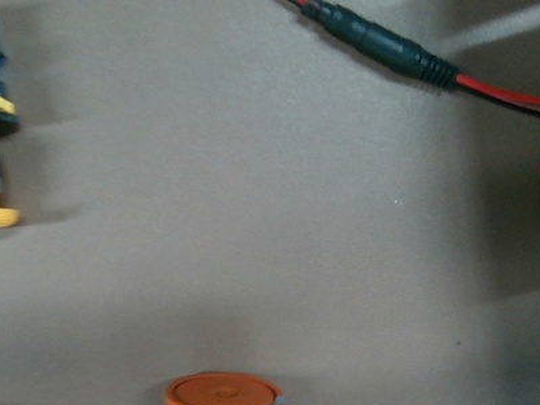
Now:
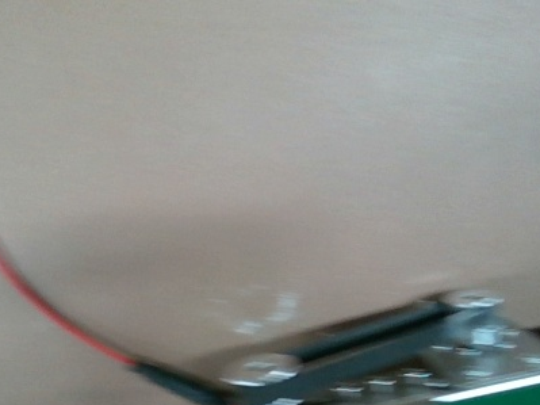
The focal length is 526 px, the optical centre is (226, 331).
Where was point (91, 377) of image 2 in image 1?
[236, 38]
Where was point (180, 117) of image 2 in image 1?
out of view
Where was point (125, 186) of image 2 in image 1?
out of view
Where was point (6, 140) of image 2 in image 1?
out of view
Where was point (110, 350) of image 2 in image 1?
out of view
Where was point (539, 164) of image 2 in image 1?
out of view
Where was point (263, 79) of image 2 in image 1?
out of view
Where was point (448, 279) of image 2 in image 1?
out of view
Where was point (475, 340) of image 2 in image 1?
out of view
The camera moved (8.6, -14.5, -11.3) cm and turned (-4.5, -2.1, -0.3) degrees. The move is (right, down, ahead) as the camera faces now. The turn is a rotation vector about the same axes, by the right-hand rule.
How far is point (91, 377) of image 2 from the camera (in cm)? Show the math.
Match in image 1: (236, 38)
Lens distortion: small
With the camera's turn undone = (236, 38) rotated by (4.5, 2.1, 0.3) degrees = (258, -19)
Disparity in y = -19 - 377 = -396 px
Pixels from centre = -19 - 331 = -350 px
Depth = (focal length × move down - pixels from centre × move ahead) / disparity = (526 × (-14.5) - (-350) × (-11.3)) / (-396) = (-7627 - 3955) / (-396) = -11582 / (-396) = 29.2 cm
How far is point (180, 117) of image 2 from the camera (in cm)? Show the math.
Match in image 1: out of view, so can't triangulate
Depth by eye ≈ 24.6 cm
